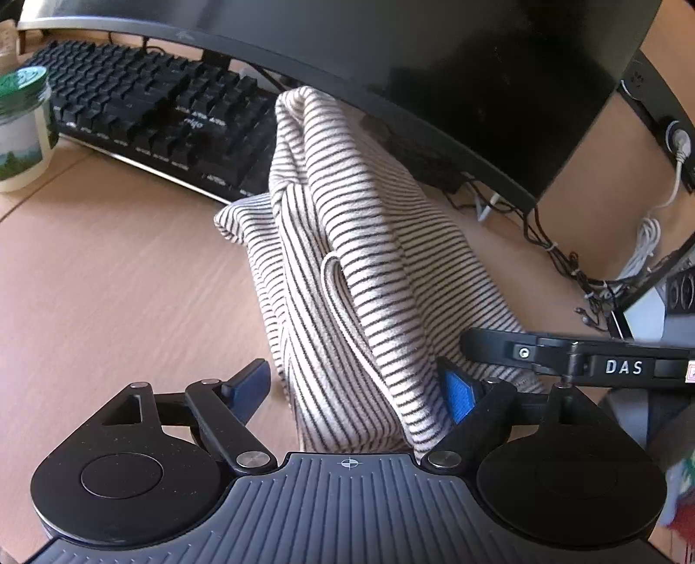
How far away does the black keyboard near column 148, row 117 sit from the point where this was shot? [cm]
21 cm
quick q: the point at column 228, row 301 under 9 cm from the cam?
no
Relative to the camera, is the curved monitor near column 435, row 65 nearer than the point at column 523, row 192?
yes
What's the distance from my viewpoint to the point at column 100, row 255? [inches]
6 in
